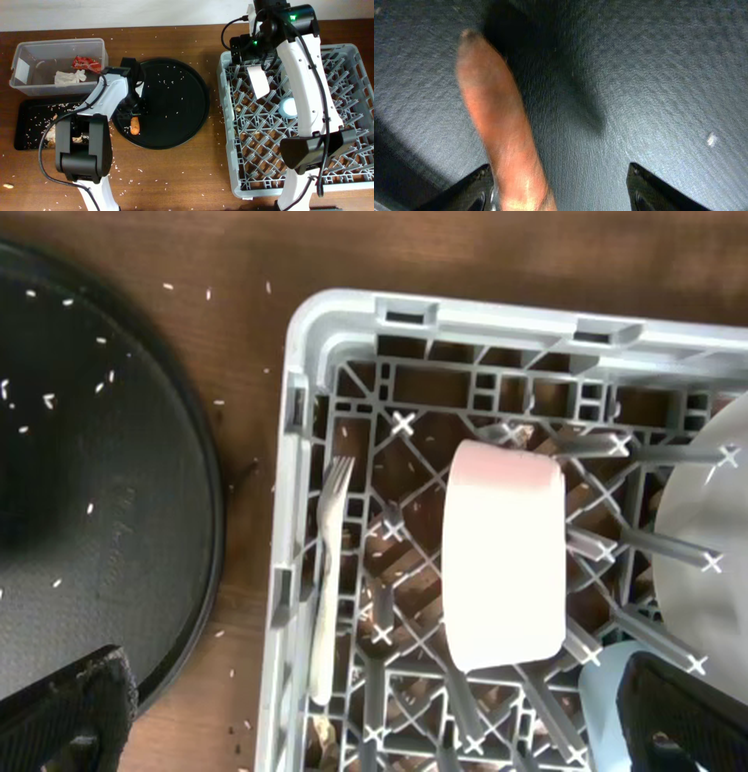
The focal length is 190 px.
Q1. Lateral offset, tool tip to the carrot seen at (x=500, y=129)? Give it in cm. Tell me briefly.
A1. Close to 2.4 cm to the left.

